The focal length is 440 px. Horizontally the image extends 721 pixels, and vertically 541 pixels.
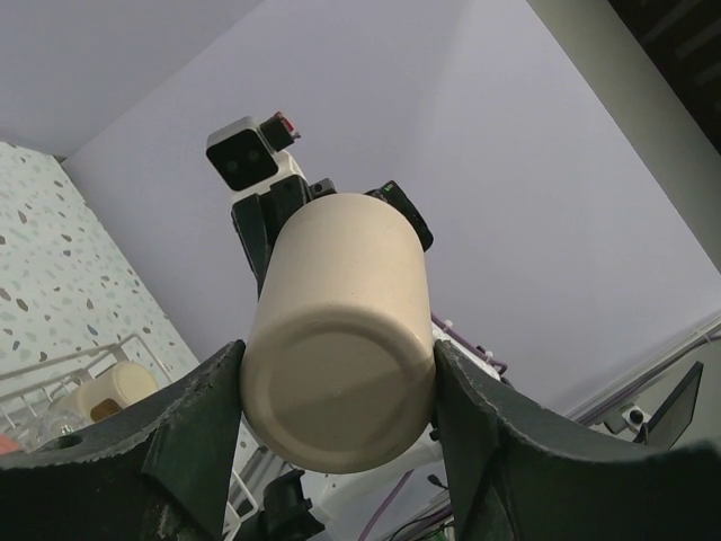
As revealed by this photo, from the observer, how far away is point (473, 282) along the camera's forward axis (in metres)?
0.855

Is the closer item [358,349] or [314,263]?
[358,349]

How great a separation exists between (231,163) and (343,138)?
59.1 cm

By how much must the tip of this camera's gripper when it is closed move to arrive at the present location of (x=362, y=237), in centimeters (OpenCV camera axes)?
(0.6, -3.8, 1.9)

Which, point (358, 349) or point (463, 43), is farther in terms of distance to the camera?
point (463, 43)

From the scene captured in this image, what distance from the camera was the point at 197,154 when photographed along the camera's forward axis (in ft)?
2.964

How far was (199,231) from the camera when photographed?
90.6 centimetres

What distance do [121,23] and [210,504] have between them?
2.764 feet

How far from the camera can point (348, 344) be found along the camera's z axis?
0.422ft

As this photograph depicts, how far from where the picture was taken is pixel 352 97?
0.868 metres

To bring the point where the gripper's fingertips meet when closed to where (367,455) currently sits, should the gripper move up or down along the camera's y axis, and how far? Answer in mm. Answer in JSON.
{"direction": "down", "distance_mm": 34}

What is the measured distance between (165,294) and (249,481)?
16.22 inches

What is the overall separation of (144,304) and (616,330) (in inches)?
35.39

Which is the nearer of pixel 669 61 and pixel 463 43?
pixel 463 43

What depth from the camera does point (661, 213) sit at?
81.7 cm

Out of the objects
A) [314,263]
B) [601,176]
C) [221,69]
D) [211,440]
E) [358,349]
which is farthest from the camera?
[221,69]

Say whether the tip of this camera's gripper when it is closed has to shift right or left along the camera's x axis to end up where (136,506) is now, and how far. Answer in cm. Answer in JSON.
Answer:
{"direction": "left", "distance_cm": 2.9}

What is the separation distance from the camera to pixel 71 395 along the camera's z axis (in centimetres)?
45.4

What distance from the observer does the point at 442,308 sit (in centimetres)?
86.3

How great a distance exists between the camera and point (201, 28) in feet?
2.734

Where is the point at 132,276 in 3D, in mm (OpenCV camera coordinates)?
(-454, 5, 841)

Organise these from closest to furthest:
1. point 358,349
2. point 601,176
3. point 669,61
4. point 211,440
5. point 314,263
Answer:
point 211,440 → point 358,349 → point 314,263 → point 601,176 → point 669,61

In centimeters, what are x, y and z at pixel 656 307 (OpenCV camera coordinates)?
(54.9, 6.3, 82.7)

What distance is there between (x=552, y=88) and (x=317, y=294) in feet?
2.823

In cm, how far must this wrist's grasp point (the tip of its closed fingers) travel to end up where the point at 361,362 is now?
1.9

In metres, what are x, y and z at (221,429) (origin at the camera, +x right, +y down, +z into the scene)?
(-0.038, 0.040, 0.113)

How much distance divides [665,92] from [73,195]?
310.4 centimetres
